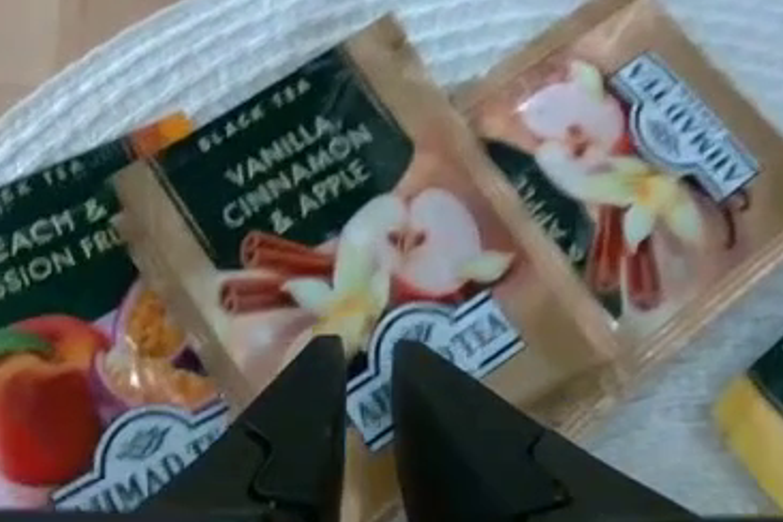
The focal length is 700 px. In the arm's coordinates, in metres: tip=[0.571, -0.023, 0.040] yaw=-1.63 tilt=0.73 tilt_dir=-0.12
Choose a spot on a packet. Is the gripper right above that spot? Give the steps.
Packet: at (677, 195)
Spot straight below the gripper: (367, 396)
Gap right in the picture ~ 0.064 m
Gap up in the picture ~ 0.040 m
Picture right, in the arm's axes = (cos(yaw), sin(yaw)) = (cos(-1.63), sin(-1.63)) = (-0.059, -0.998)
Picture up, in the arm's axes = (-sin(yaw), cos(yaw)) = (0.998, -0.059)
Move = gap right * picture right + gap up * picture up = 0.064 * (-0.059, -0.998) + 0.040 * (0.998, -0.059) = (0.036, -0.066) m
Target = tip + move = (0.571, -0.023) + (0.036, -0.066) = (0.607, -0.089) m
Length of the move = sqrt(0.036**2 + (-0.066)**2) = 0.075 m
Lined up (within 0.02 m)? 0.075 >= 0.02, so no
